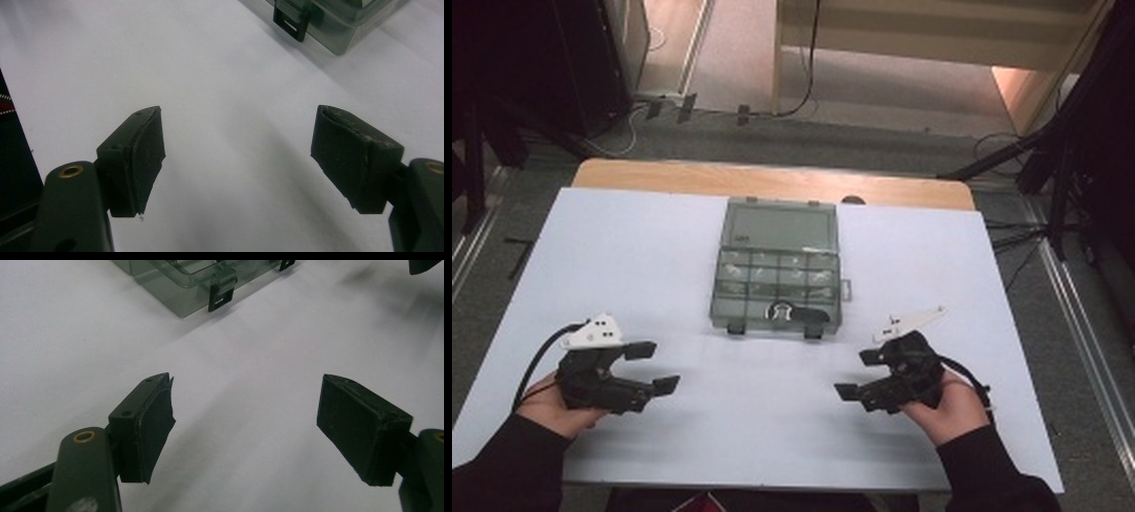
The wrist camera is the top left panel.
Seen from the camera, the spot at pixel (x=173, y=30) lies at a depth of nineteen centimetres.
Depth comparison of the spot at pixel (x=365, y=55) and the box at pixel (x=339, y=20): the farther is the spot at pixel (x=365, y=55).
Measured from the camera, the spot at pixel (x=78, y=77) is twenty centimetres away.
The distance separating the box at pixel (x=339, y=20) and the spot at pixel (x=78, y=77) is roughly twenty centimetres.
